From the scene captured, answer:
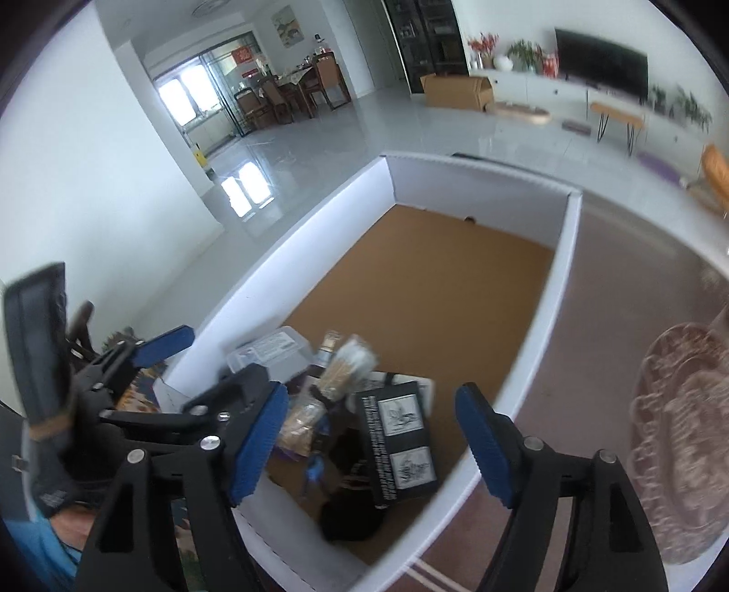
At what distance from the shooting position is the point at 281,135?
307.8 centimetres

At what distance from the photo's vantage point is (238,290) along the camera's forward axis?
0.35 m

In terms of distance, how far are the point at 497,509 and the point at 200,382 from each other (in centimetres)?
39.4

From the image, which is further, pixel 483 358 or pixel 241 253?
pixel 241 253

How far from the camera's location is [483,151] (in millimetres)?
1577

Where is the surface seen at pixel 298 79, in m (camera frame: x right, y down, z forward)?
(-0.967, -3.197, 2.763)

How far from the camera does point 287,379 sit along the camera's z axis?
312 mm

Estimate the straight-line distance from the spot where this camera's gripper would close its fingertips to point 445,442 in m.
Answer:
0.16

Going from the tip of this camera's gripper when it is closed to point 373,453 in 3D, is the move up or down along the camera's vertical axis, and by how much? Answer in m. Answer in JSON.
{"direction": "down", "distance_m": 0.081}

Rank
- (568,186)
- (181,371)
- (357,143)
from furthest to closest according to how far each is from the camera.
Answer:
(357,143), (181,371), (568,186)

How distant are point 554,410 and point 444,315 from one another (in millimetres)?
168

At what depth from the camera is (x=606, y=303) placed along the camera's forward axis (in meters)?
0.26

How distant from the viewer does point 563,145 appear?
1429 mm

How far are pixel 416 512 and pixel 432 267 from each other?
0.30m

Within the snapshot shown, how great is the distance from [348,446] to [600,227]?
19.04 inches

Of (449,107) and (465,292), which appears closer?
(465,292)

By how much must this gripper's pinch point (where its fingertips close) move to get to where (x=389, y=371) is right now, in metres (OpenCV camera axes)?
(0.022, 0.028, 0.174)

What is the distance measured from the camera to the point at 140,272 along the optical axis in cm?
152.2

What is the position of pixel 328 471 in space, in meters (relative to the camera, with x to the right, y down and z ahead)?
(-0.043, 0.169, 0.264)

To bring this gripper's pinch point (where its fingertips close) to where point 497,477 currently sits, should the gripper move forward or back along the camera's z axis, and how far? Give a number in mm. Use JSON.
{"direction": "back", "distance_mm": 64}

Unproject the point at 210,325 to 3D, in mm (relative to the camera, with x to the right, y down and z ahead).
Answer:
(-210, 17, 331)

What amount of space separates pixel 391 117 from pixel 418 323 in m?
2.86

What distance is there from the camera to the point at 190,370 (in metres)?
0.32

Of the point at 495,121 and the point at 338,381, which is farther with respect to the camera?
the point at 495,121

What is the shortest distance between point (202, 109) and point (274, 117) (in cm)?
125.4

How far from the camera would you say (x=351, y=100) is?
314.5 centimetres

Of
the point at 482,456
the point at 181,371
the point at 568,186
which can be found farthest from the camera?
the point at 181,371
